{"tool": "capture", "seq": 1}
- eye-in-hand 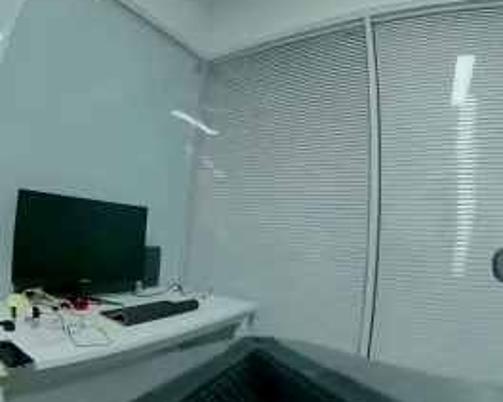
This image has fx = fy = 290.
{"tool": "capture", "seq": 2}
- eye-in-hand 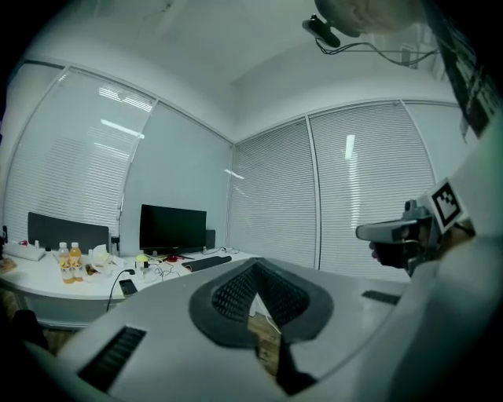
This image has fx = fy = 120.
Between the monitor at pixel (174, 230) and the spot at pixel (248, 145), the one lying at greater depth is the spot at pixel (248, 145).
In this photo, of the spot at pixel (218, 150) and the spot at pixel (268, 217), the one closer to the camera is the spot at pixel (268, 217).
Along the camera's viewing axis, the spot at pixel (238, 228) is five feet out.
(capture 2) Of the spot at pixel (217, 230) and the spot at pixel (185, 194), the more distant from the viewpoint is the spot at pixel (217, 230).
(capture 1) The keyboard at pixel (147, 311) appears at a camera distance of four feet.
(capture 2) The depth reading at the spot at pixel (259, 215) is five feet.
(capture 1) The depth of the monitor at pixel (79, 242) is four feet.
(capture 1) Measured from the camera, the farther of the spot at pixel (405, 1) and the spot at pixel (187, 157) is the spot at pixel (187, 157).
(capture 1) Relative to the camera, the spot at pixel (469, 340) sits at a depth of three feet.
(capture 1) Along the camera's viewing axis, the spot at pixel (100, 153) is five feet out.
